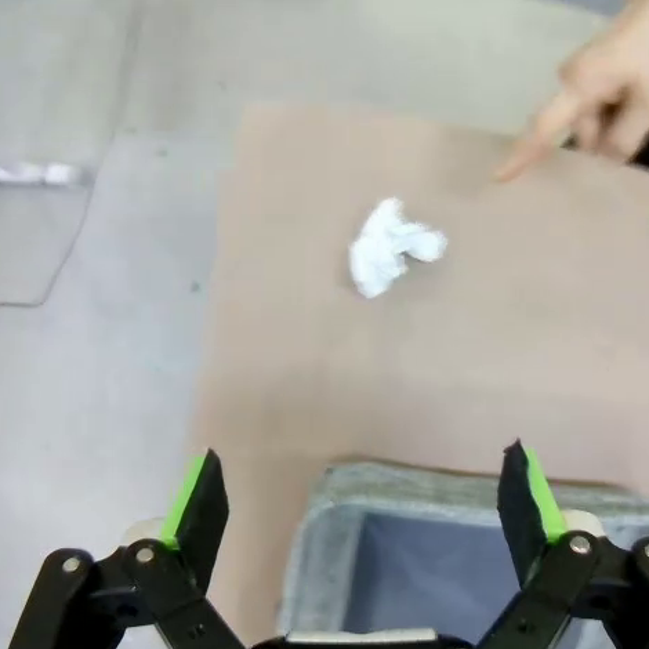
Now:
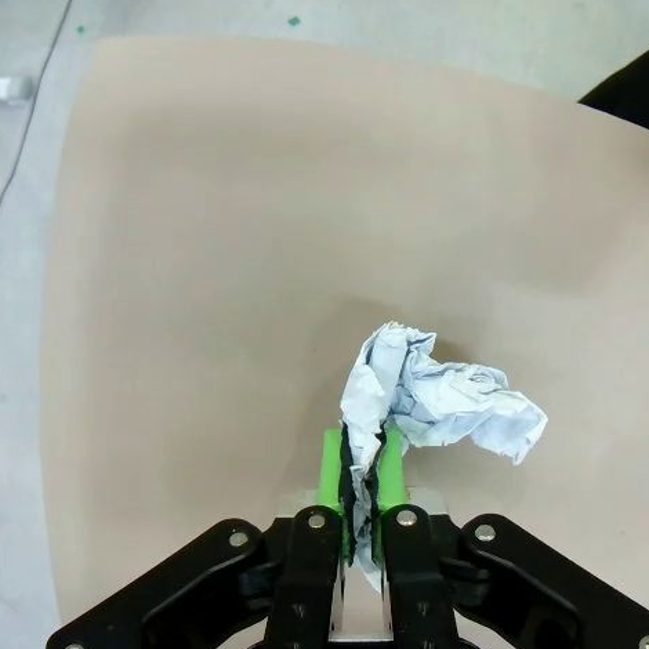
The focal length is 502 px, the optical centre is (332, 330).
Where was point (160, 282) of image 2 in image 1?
[281, 204]
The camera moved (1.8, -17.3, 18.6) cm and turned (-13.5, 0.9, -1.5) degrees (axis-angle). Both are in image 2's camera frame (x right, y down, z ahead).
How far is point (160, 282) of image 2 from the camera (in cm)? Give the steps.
In image 1: (281, 204)
Lens distortion: too large to triangulate
Depth by eye: about 16.8 cm
